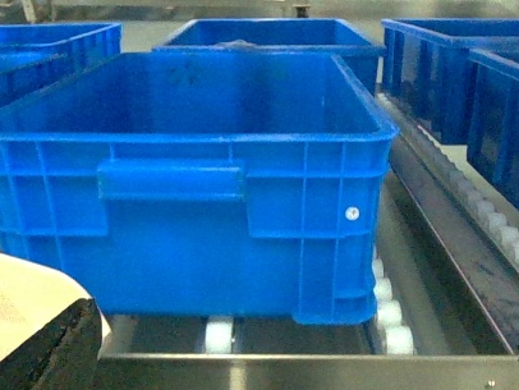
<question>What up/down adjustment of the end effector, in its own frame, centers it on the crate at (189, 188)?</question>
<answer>10.1 cm down</answer>
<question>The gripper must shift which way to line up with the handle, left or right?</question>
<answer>left</answer>
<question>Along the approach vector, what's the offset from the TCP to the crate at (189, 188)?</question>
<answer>23.9 cm</answer>
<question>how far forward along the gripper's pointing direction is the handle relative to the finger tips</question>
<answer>24.0 cm</answer>
